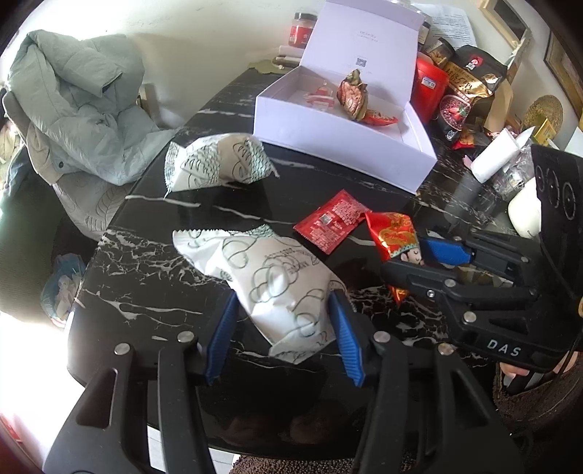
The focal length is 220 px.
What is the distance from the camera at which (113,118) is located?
19.38 inches

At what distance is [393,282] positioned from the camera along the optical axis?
133mm

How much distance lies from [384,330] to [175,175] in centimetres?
20.4

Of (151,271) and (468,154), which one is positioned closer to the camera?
(151,271)

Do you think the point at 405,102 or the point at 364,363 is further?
the point at 405,102

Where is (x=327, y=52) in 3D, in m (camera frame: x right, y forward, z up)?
(0.083, 0.325, 0.354)

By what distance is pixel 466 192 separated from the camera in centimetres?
29.2

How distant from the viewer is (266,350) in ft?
0.45

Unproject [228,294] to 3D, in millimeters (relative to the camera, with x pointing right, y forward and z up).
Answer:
(-27, 104, -29)

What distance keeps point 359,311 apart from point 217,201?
0.16 meters

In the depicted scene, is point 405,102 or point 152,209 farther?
point 405,102

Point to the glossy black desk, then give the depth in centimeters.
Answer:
(153, 276), 15.2 centimeters

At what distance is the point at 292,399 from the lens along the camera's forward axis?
120 millimetres

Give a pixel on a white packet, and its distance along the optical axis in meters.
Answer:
(276,287), 0.098 meters

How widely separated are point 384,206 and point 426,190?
0.330 feet

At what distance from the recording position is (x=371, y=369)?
0.209ft

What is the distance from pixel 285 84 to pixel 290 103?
126 mm

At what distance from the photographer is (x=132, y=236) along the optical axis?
16.8 centimetres

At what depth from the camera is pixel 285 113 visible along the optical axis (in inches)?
8.80
